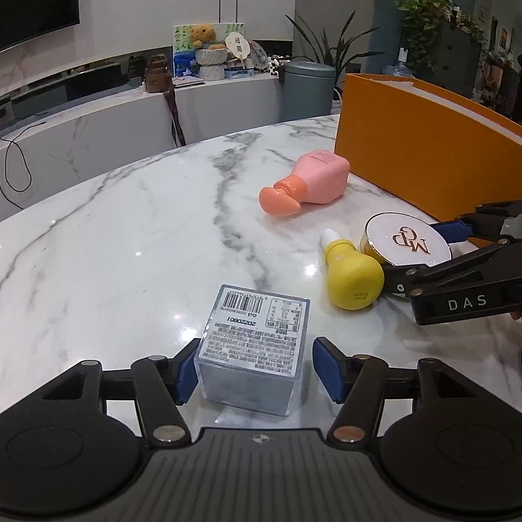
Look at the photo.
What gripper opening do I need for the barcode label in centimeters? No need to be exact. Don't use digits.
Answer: Four centimetres
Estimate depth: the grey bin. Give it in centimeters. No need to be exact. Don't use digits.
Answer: One hundred nineteen centimetres
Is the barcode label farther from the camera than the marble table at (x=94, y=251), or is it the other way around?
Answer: The marble table
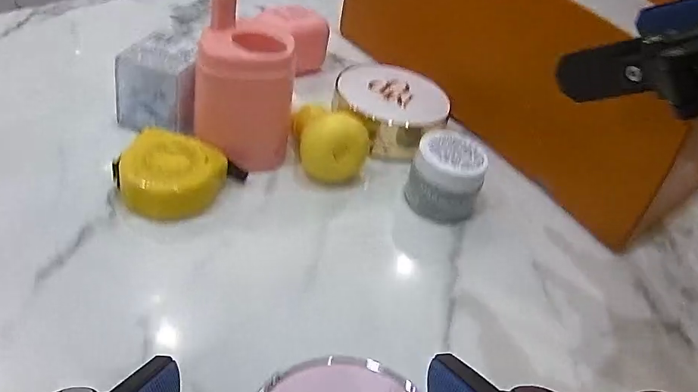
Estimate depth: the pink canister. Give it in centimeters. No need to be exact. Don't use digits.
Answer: Twenty-seven centimetres
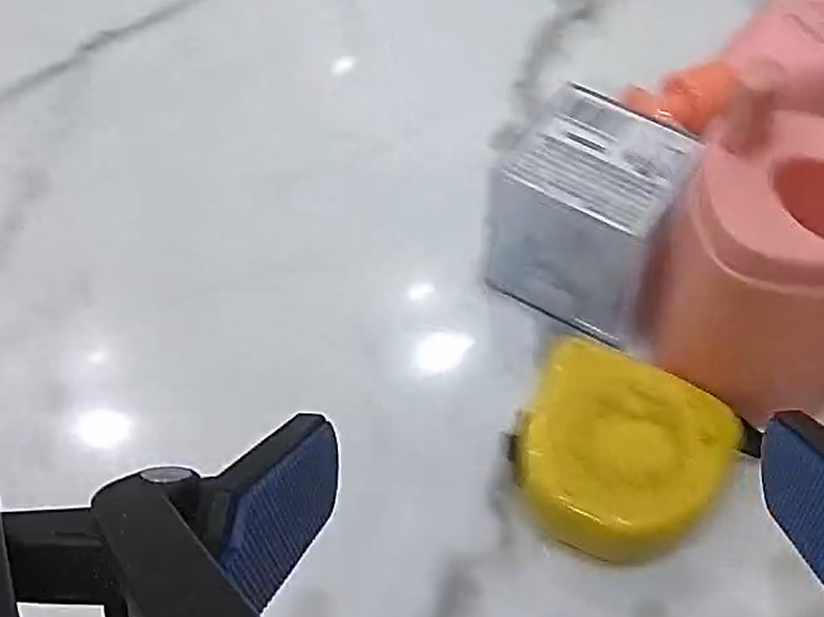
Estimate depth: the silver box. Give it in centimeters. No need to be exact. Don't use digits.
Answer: Twenty-four centimetres
